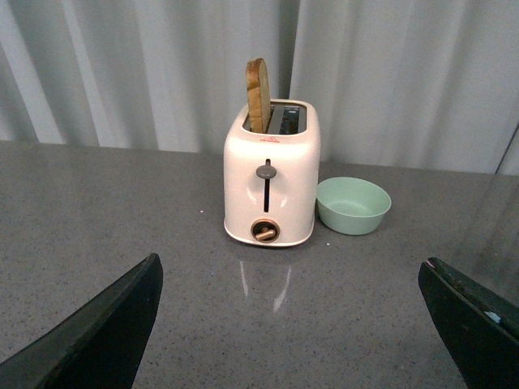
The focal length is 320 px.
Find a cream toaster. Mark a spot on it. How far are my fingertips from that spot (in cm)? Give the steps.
Where the fingertips would meet: at (287, 267), depth ≈ 10.2 cm
Cream toaster: at (271, 168), depth ≈ 37.5 cm
Ahead = object depth - fingertip depth = 37.5 - 10.2 = 27.3 cm
Right of the fingertips ≈ 0.5 cm
Down from the fingertips ≈ -5.7 cm
Straight-line distance = √(ahead² + right² + down²) = √(27.3² + 0.5² + (-5.7)²) = 27.9 cm
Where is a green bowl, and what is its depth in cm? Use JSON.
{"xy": [353, 206], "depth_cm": 57.2}
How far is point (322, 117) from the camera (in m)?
0.69
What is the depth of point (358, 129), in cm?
69.6
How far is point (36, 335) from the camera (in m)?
0.35
